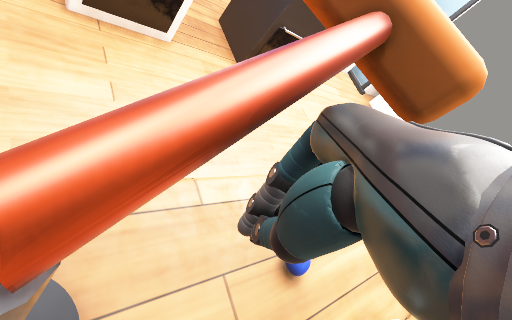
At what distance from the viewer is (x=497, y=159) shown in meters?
0.060

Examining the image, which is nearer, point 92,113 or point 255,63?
point 255,63

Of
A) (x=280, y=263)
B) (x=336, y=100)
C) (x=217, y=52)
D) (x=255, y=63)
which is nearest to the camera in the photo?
(x=255, y=63)

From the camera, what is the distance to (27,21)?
1.362 metres

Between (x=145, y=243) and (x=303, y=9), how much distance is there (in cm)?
219.6

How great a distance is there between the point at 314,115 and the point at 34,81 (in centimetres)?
228.5

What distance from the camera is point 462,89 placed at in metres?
0.147

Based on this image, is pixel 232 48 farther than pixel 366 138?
Yes

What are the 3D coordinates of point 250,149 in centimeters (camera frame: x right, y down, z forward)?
(-3.8, -7.3, 193.4)

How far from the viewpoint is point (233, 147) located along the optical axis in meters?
1.833

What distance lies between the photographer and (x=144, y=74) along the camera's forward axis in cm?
167.0

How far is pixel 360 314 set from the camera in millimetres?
497

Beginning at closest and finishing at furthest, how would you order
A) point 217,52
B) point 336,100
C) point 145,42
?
point 145,42 → point 217,52 → point 336,100

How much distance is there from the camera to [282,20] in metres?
2.109

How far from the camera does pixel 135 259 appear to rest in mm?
313

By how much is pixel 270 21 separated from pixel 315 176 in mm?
2296

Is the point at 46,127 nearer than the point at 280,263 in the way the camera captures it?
No

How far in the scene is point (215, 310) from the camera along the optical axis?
0.340m

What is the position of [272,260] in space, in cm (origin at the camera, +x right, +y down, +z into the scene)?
(2.6, 15.7, 43.5)

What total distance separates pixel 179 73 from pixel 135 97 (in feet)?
1.444

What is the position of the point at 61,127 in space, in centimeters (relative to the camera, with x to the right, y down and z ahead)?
(-83.8, -14.0, 120.2)

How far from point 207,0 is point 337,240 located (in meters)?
3.082

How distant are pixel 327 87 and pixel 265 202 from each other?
11.926 ft
